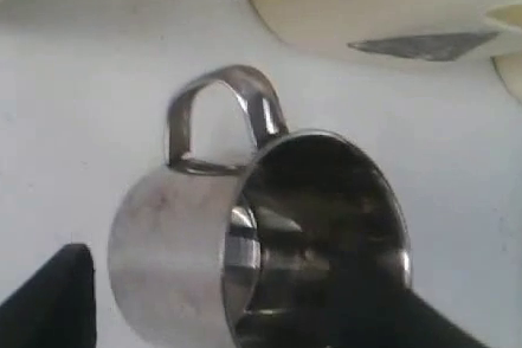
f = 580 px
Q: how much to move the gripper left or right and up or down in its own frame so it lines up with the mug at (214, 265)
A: right: 0.002 meters, down: 0.026 meters
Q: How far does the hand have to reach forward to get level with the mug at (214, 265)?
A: around 0.046 meters
